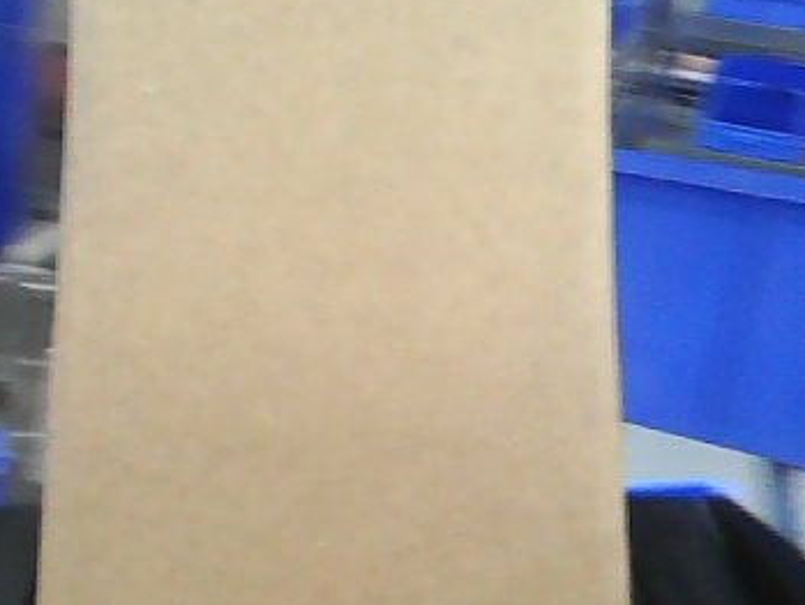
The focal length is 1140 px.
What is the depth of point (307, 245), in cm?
8.6
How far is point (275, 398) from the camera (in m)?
0.09
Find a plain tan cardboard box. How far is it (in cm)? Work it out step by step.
Location: (330, 211)
Edges: (58, 302), (612, 302)
Apparent span = 612 − 58 = 554 px
Physical span ≈ 4.2 cm
Distance from the camera = focal length × physical span ÷ apparent span = 1140 × 4.2 ÷ 554 = 8.6 cm
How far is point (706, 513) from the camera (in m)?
0.10
